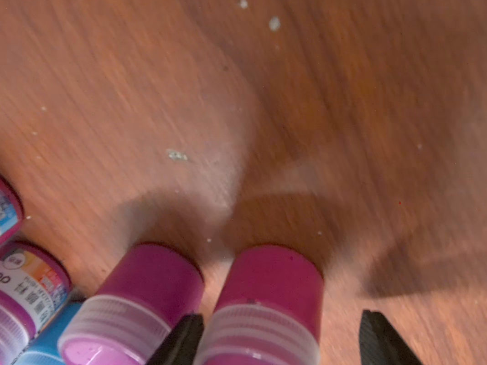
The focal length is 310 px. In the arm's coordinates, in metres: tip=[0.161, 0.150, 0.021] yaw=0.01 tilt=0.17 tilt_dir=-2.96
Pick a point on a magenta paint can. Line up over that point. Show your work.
Magenta paint can: at (268, 291)
Spot straight below the gripper: (289, 334)
Offset right in the image ≈ -0.005 m
Offset up in the image ≈ 0.022 m
Image right, in the arm's axes = (cos(yaw), sin(yaw)) = (cos(0.01), sin(0.01)) = (1.000, 0.010)
Image up, in the arm's axes = (-sin(yaw), cos(yaw)) = (-0.010, 1.000)
Move = offset right × image right + offset up × image up = -0.005 × (1.000, 0.010) + 0.022 × (-0.010, 1.000) = (-0.005, 0.022) m
Goal = tip + move = (0.161, 0.150) + (-0.005, 0.022) = (0.156, 0.172) m
Length of the move = √((-0.005)² + 0.022²) = 0.023 m
Lined up before moving (within 0.02 m)? 0.023 ≥ 0.02, so no
